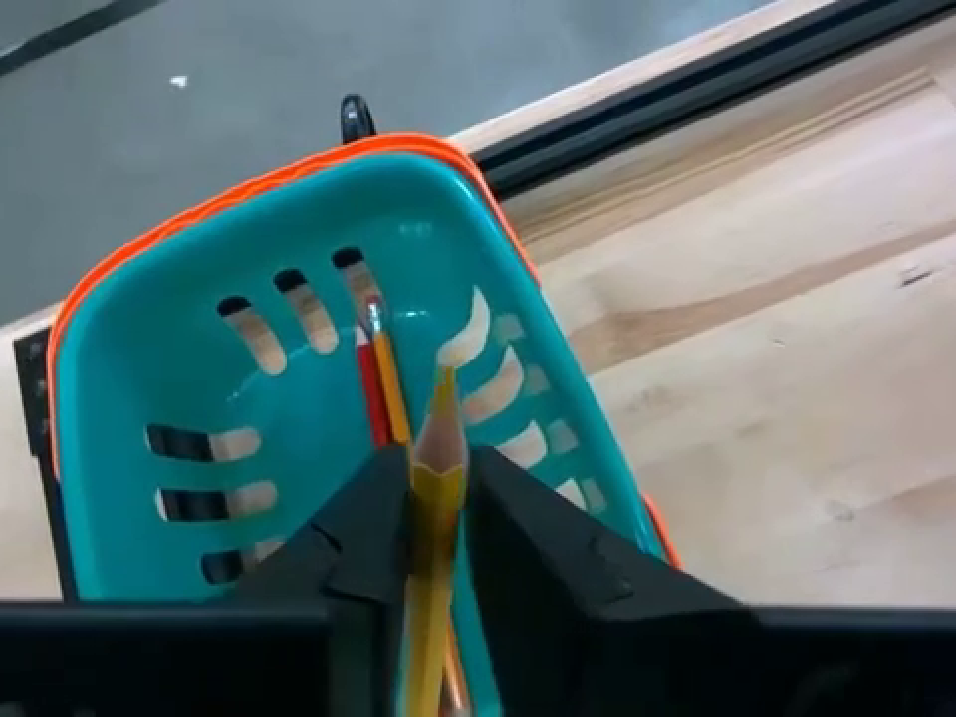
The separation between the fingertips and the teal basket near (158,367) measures 18.3 centimeters.
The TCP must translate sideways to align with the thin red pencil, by 1.6 centimeters left.
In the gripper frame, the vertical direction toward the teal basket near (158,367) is down.
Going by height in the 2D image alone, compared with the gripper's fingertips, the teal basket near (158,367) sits higher.
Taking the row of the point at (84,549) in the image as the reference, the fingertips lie above it.
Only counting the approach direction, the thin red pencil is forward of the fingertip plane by 17.0 centimeters.
